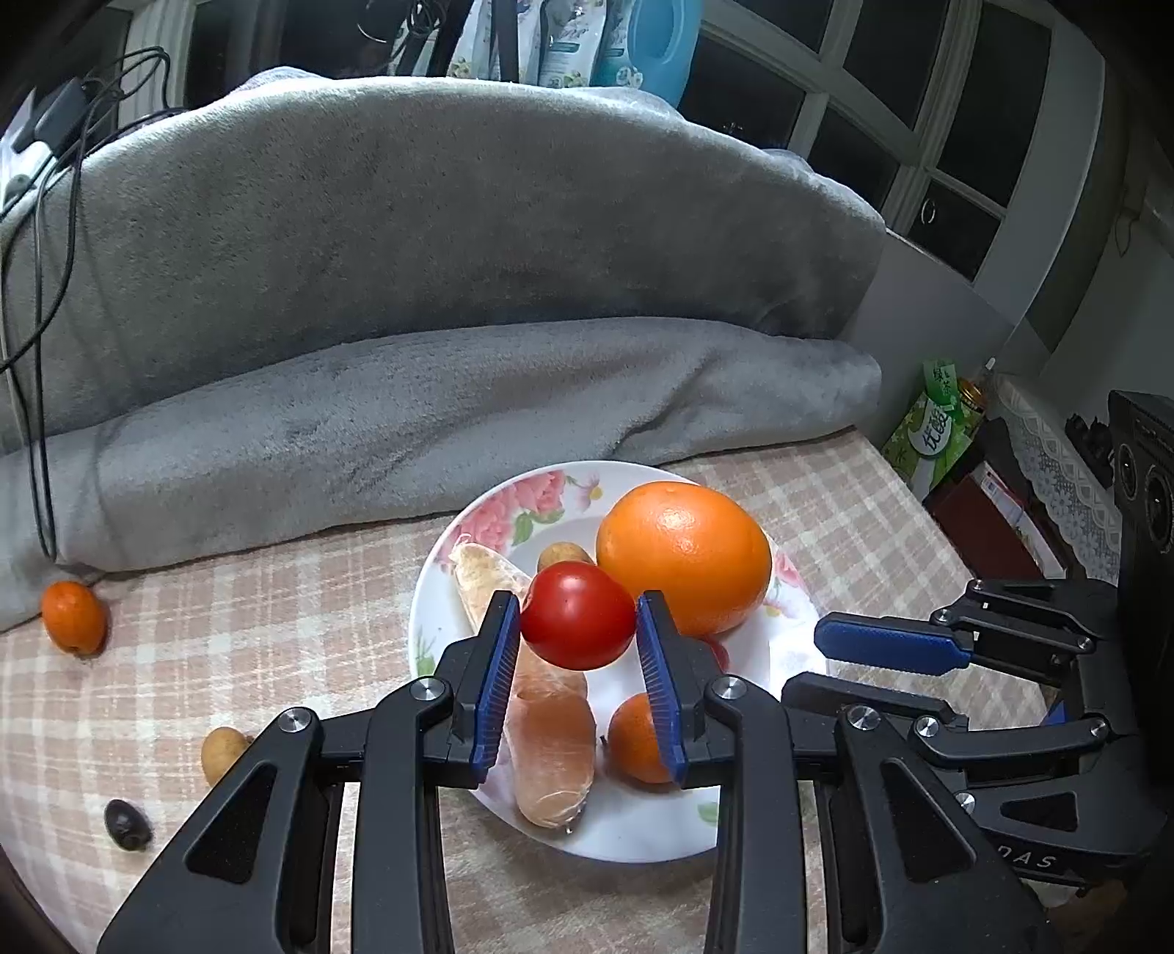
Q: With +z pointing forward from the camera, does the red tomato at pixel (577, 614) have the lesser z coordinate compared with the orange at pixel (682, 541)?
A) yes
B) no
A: A
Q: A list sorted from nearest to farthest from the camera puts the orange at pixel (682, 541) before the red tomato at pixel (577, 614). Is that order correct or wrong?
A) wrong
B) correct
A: A
